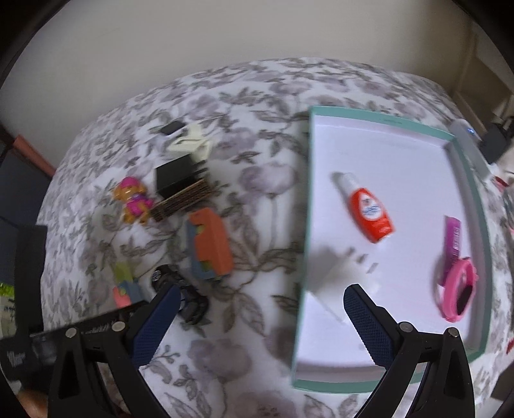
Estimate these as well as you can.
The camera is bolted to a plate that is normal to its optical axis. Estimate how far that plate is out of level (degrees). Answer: 28 degrees
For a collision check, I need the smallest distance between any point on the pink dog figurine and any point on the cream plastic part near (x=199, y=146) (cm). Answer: 5.8 cm
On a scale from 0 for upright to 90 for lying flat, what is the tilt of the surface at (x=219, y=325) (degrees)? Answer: 90 degrees
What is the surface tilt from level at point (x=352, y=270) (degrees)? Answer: 2 degrees
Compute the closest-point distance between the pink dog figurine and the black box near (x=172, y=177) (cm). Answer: 2.1 cm
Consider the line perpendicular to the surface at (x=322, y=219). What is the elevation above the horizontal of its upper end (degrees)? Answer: 89 degrees
